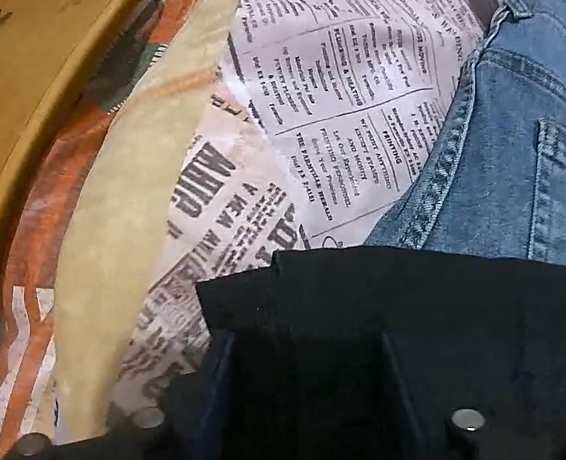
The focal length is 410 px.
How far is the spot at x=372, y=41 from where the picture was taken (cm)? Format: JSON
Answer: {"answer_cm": 18.6}
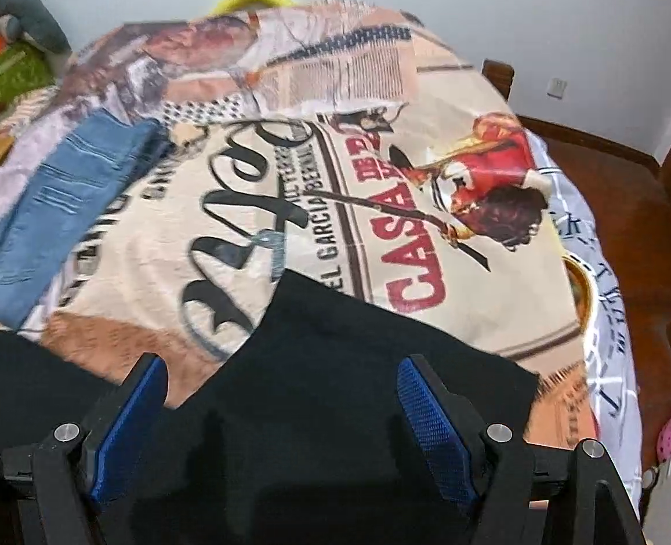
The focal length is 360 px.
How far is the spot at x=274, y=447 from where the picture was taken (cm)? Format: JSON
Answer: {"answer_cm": 15.4}
